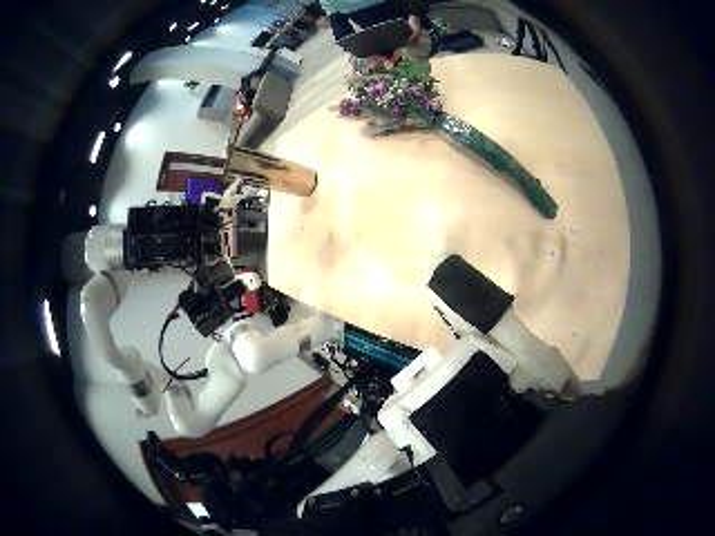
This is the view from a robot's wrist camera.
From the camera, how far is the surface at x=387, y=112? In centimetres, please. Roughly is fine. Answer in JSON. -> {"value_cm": 26}
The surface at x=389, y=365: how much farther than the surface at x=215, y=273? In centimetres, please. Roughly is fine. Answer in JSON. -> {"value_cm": 24}
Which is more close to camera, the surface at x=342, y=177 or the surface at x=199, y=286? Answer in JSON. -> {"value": "surface at x=199, y=286"}
